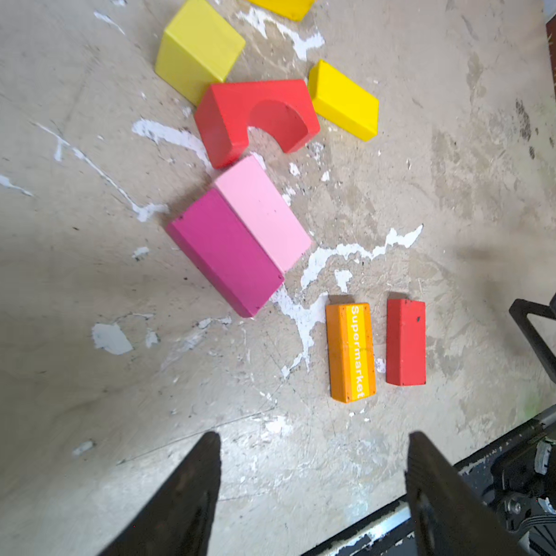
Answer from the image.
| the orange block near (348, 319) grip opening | 3.0 centimetres |
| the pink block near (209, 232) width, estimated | 3.1 centimetres |
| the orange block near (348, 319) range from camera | 20.3 centimetres |
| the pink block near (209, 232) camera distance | 15.6 centimetres |
